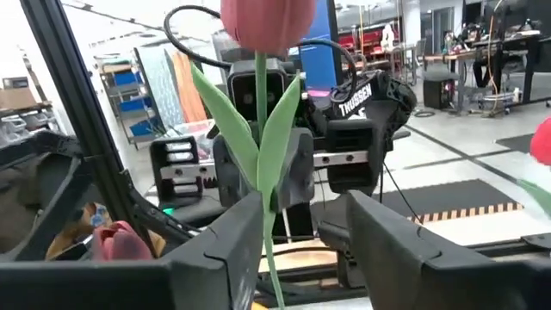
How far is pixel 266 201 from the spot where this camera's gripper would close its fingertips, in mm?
53

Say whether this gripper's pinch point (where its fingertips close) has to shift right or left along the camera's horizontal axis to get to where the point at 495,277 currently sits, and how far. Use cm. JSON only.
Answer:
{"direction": "right", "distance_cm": 2.3}

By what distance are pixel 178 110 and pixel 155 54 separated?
803mm

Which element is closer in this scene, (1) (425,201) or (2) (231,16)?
(2) (231,16)

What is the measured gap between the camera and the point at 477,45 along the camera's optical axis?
4.048m

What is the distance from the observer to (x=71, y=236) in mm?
992

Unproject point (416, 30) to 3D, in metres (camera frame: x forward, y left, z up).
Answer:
(4.838, -2.385, 2.208)

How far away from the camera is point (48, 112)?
3203mm

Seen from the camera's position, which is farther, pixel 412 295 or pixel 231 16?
pixel 231 16

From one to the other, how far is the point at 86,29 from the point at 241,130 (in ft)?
18.112

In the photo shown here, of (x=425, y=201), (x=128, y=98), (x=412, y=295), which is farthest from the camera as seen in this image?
(x=128, y=98)

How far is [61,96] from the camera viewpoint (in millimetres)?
375

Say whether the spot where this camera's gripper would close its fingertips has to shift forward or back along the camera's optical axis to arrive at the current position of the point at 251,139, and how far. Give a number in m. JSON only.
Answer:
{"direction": "forward", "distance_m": 0.031}

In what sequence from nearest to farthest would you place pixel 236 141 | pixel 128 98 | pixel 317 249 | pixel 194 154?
pixel 236 141 → pixel 194 154 → pixel 317 249 → pixel 128 98

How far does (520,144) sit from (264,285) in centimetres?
349.4

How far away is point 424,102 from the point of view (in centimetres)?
472.9

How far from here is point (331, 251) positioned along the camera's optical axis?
595 millimetres

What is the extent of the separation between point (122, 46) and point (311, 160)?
539.4cm

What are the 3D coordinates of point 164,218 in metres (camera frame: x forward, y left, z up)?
(0.451, 0.187, -0.100)

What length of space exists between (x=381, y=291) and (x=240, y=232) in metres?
0.044

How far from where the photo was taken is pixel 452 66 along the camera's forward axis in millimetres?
4442

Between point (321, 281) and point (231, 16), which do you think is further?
point (321, 281)

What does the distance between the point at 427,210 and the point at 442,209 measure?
0.110 m

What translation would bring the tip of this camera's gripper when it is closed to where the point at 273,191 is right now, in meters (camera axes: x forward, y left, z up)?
(0.051, 0.014, -0.001)

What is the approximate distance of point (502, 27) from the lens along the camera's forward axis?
378.7cm

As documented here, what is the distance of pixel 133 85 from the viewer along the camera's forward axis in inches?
190.27

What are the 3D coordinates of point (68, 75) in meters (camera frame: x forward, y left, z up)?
(0.366, 0.282, 0.108)
